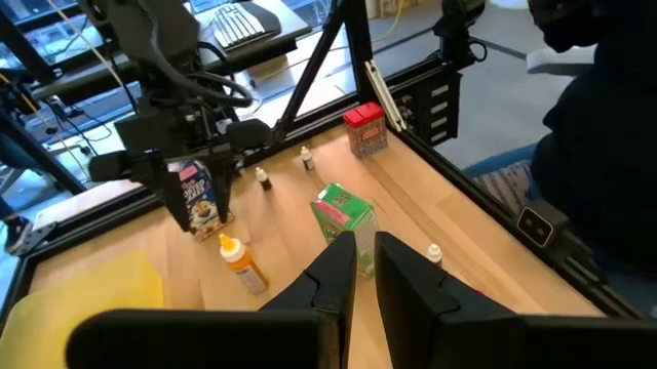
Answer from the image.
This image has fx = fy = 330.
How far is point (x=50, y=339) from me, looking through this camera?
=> Close to 48.0 centimetres.
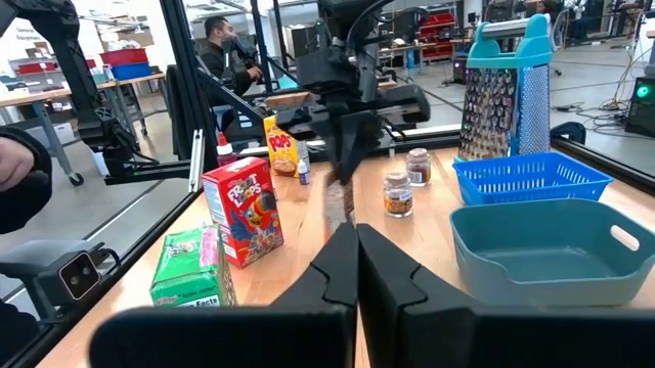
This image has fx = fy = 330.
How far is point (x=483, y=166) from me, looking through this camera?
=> Close to 48.9 centimetres.
